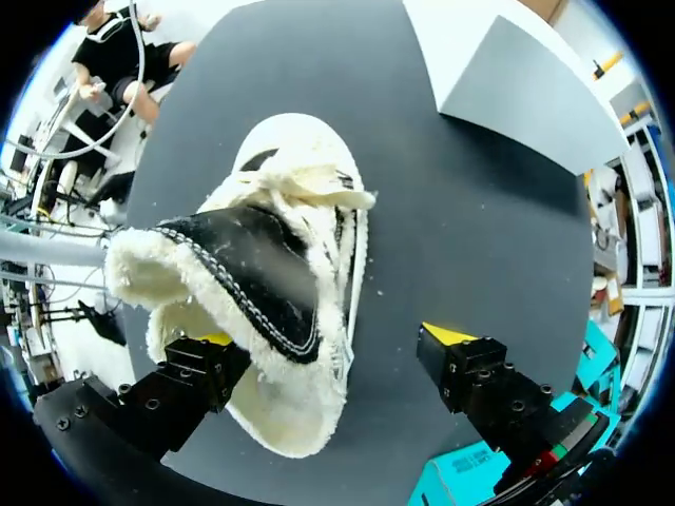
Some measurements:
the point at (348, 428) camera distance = 16 centimeters
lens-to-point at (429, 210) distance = 18 centimeters
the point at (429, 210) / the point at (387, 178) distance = 5 centimeters
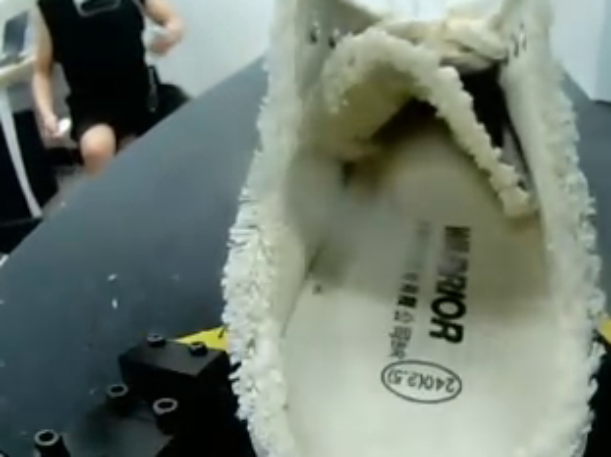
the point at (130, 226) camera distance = 20 centimeters
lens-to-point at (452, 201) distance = 12 centimeters
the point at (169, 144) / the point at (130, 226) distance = 11 centimeters
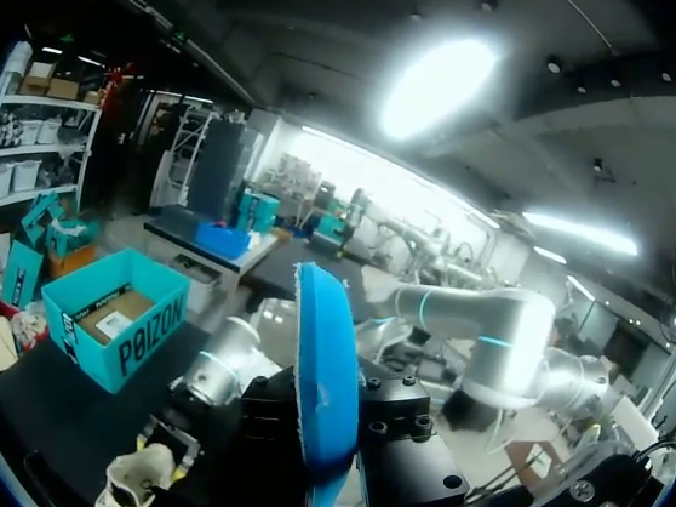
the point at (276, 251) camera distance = 187 centimeters
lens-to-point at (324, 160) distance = 552 centimeters
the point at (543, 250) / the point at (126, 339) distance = 715 centimeters
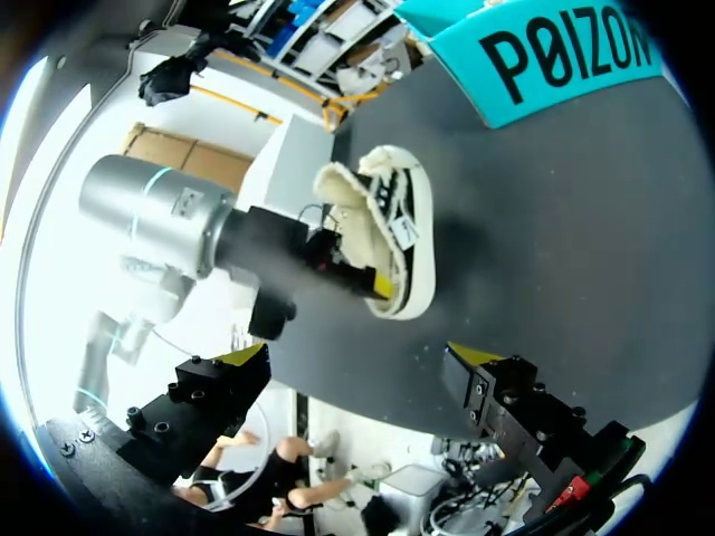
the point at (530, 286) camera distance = 19 centimeters
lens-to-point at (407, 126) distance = 38 centimeters
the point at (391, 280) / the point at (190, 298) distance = 146 centimeters
